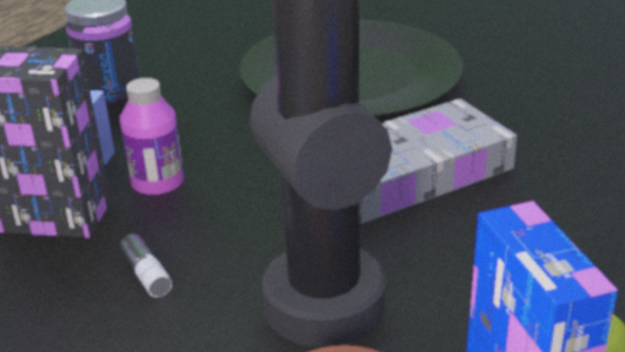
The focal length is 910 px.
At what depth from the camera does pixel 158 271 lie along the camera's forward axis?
75.8cm

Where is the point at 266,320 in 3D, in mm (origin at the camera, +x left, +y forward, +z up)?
(37, 732, -117)

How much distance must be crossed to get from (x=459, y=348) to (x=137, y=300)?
26.8 cm

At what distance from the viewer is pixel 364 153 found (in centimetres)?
62.8

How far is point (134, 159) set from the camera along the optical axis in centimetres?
88.0

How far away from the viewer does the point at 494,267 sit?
0.536m

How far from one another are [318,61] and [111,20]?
48.5 cm

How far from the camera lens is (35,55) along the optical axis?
79.5 centimetres

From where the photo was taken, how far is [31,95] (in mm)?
765

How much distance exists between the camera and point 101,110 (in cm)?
92.7

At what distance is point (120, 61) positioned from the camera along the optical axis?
1.037 m

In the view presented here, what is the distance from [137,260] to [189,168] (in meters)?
0.181

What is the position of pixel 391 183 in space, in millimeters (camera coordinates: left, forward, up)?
(-73, 838, -7)
